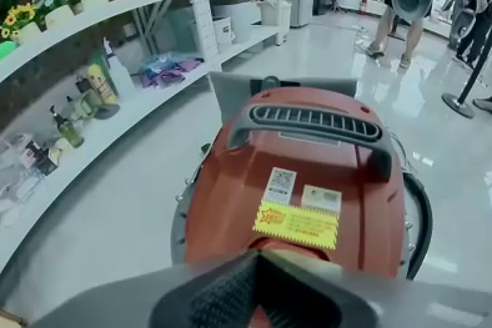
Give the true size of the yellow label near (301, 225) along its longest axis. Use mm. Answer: 61 mm
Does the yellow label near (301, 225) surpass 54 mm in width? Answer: No
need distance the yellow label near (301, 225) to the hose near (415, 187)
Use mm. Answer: 708 mm
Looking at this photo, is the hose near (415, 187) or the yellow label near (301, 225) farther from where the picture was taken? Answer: The hose
